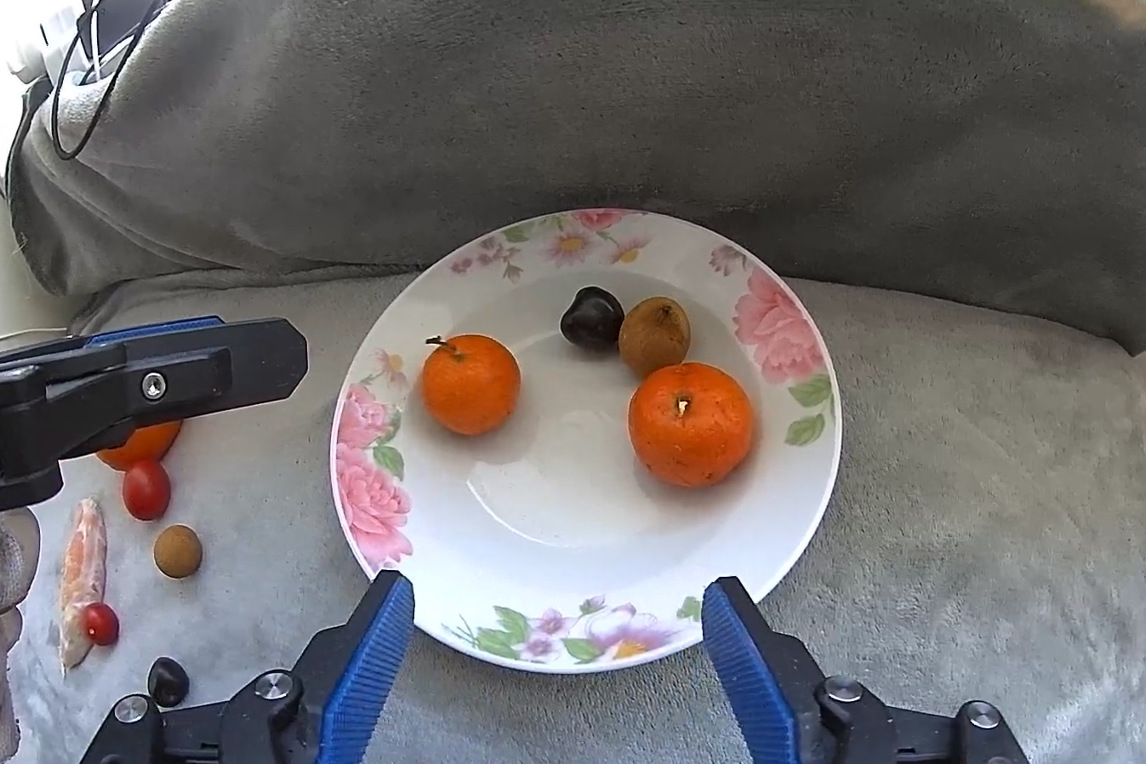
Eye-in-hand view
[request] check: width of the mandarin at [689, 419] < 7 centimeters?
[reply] Yes
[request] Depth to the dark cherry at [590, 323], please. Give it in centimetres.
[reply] 19.5 centimeters
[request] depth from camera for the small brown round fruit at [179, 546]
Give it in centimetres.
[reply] 19.7 centimeters
